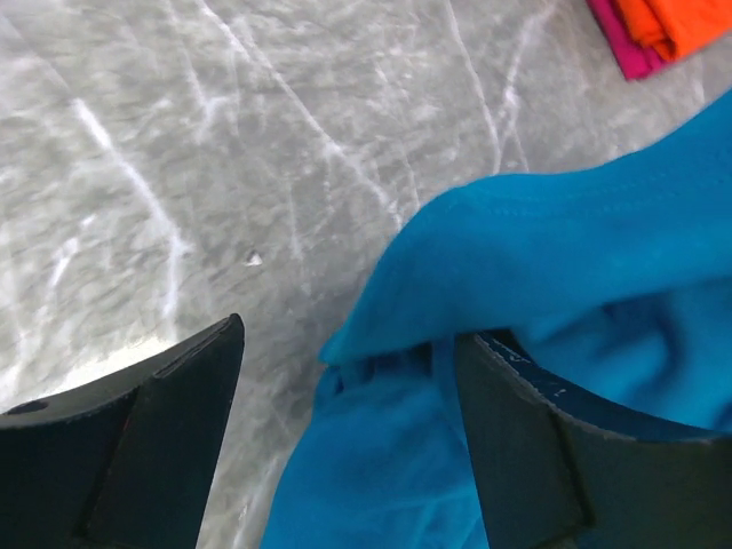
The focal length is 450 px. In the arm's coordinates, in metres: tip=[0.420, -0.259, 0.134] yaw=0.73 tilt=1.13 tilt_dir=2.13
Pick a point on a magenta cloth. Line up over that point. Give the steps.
Magenta cloth: at (638, 62)
Spot straight below the gripper: (286, 349)
Offset right in the image ~ 0.283 m
Offset up in the image ~ 0.249 m
Image right, in the arm's axes = (cos(yaw), sin(yaw)) = (cos(0.73), sin(0.73)) = (0.745, 0.667)
Image up, in the arm's axes = (-sin(yaw), cos(yaw)) = (-0.667, 0.745)
Move = offset right * image right + offset up * image up = 0.283 * (0.745, 0.667) + 0.249 * (-0.667, 0.745) = (0.045, 0.374) m
Target = tip + move = (0.420, -0.259) + (0.045, 0.374) = (0.465, 0.115) m
Length of the move = sqrt(0.045**2 + 0.374**2) = 0.377 m
Lined up before the move (within 0.02 m)? 0.377 >= 0.02, so no
